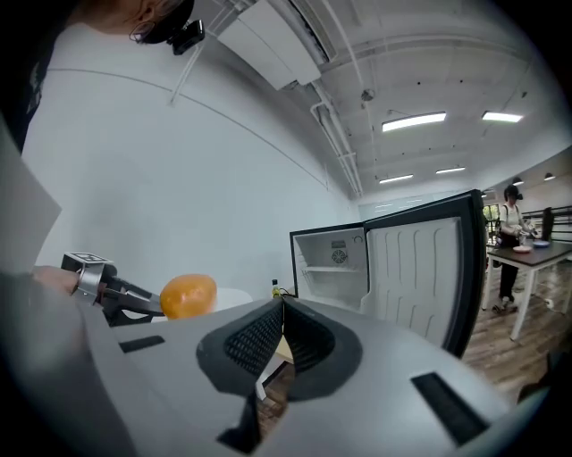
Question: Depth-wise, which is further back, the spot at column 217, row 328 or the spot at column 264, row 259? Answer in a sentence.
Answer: Between the spot at column 217, row 328 and the spot at column 264, row 259, the greater distance from the camera belongs to the spot at column 264, row 259.

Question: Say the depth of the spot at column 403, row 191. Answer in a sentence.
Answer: Looking through the camera, the spot at column 403, row 191 is about 3.61 metres away.

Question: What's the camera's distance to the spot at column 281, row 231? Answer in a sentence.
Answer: The estimated depth of the spot at column 281, row 231 from the camera is 1.13 metres.

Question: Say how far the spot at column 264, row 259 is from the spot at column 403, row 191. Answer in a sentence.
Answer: The distance from the spot at column 264, row 259 to the spot at column 403, row 191 is 5.12 metres.

